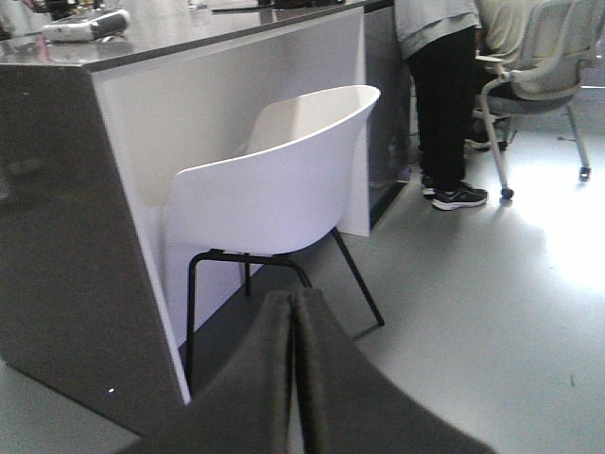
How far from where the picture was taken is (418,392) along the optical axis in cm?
126.4

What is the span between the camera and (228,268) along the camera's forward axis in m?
1.654

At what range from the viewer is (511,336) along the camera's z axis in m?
1.421

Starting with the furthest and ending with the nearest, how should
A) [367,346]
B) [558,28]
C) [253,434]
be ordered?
[558,28]
[367,346]
[253,434]

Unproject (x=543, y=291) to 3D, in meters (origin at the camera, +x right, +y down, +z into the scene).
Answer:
(0.850, 0.287, 1.594)

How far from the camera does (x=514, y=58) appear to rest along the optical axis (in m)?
2.099

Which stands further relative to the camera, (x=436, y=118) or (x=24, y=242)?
(x=436, y=118)

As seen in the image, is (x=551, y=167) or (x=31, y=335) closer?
(x=31, y=335)

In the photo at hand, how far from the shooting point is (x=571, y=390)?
4.022 ft

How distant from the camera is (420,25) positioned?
6.199ft

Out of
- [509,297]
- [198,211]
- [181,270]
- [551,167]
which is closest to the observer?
[198,211]

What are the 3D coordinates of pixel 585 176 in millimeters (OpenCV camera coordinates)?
(1475, -153, 2364)

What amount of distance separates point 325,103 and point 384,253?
80.6cm

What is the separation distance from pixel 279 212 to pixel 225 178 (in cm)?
13.7

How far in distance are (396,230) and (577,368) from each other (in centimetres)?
90.4

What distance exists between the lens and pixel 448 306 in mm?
1570

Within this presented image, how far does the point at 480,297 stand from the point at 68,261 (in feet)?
4.203

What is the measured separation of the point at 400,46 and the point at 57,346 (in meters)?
1.724

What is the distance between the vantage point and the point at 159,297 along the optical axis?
0.924 meters

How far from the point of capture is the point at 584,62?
202.8cm

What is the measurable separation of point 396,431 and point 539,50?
2.338 meters

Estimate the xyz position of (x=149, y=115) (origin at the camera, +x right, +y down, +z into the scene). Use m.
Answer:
(-0.341, -0.219, 1.130)

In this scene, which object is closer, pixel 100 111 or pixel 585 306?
pixel 100 111
